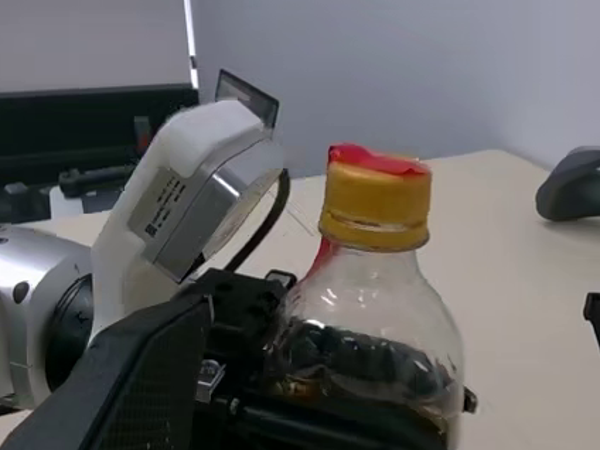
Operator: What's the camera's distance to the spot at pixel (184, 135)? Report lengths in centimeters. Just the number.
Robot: 14.1
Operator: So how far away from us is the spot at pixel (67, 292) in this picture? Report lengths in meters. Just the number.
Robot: 0.198
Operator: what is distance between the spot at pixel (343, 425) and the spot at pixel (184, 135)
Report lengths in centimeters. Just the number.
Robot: 8.4
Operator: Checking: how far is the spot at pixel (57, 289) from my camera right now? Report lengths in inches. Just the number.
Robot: 7.7
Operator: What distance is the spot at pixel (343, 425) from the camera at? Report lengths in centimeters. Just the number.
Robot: 14.5
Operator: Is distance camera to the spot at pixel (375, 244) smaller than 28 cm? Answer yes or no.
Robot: Yes
